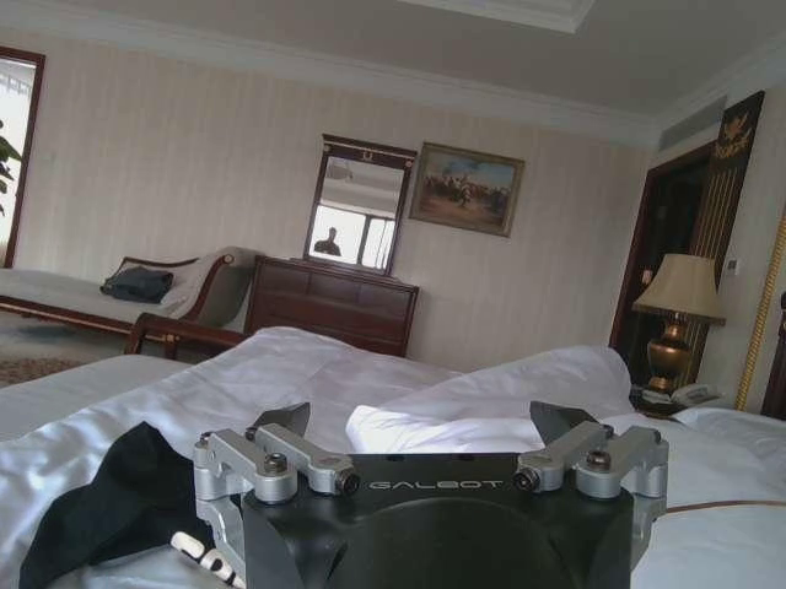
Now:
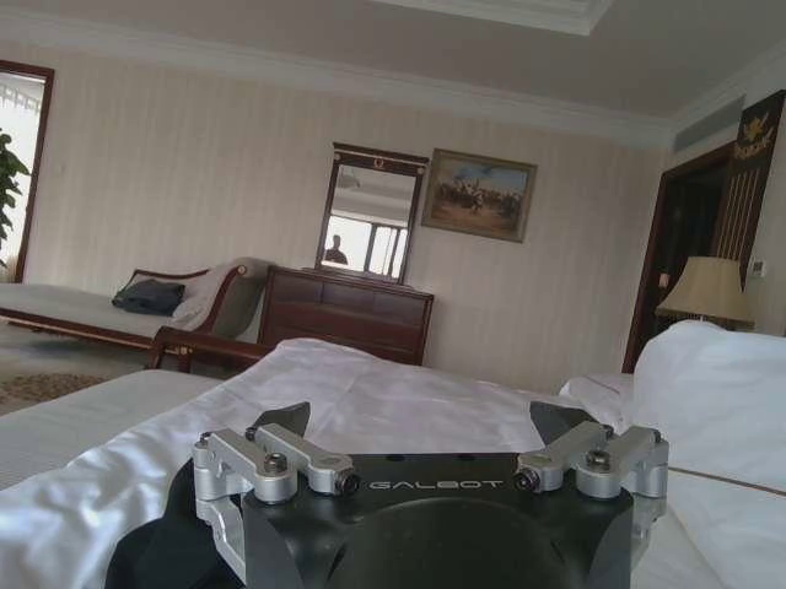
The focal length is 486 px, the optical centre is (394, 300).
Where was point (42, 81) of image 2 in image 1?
[33, 67]
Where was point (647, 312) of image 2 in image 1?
[628, 308]
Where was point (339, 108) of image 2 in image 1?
[329, 100]
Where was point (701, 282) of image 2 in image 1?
[676, 279]
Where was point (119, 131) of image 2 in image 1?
[110, 119]
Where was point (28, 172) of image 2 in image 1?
[19, 157]
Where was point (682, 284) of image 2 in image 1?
[657, 280]
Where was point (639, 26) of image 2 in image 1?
[622, 24]
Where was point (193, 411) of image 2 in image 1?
[153, 391]
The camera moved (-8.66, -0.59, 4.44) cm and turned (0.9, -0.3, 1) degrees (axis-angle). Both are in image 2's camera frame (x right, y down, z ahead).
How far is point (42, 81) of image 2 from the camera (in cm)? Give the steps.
In image 1: (33, 67)
Lens distortion: small
With the camera's turn undone = (33, 67) rotated by (-0.9, 0.3, -1) degrees = (36, 83)
Shift in x = 36 - 42 = -6 px, too small to triangulate
Estimated depth ≈ 379.4 cm
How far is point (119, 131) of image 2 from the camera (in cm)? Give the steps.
In image 1: (110, 119)
Lens distortion: small
With the camera's turn undone = (110, 119) rotated by (-0.9, 0.3, -1) degrees = (112, 133)
Shift in x = 112 - 119 = -7 px, too small to triangulate
Estimated depth ≈ 378.5 cm
